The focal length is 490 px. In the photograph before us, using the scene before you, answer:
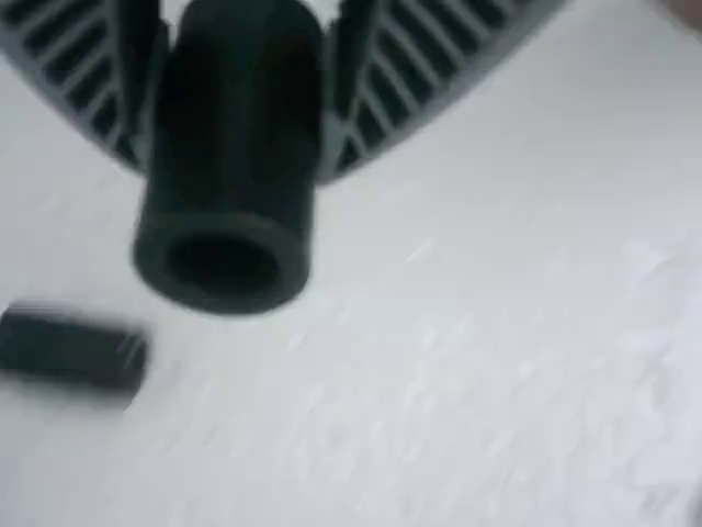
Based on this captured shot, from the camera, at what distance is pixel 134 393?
0.26 meters

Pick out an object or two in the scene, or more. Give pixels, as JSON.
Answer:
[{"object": "black sleeve", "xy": [225, 231]}]

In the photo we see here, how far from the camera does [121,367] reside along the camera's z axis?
0.26 meters

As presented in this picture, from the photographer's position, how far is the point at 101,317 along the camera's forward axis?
254 millimetres

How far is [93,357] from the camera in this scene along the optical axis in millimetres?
258

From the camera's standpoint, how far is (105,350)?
25.7 cm

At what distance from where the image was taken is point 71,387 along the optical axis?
26.0cm

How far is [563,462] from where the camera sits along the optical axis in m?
0.29

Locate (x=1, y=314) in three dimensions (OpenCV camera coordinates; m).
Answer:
(-0.183, 0.026, 0.250)

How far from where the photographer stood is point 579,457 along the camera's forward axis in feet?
0.95
